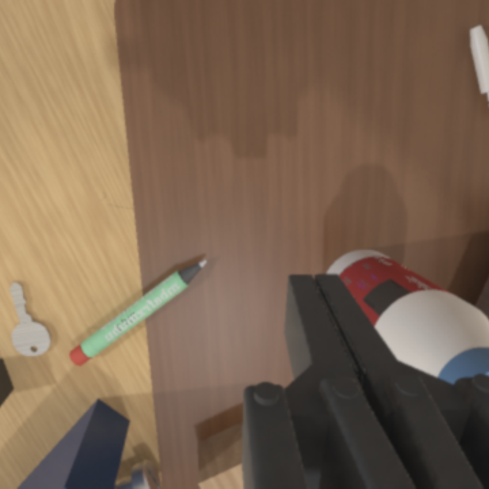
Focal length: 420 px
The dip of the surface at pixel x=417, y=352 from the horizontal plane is 66°.
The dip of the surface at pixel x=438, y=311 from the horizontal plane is 66°.
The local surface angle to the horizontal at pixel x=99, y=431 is 90°.
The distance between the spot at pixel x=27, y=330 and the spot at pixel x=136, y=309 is 7 centimetres.
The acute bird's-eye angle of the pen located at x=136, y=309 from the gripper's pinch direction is 36°.
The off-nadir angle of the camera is 15°.
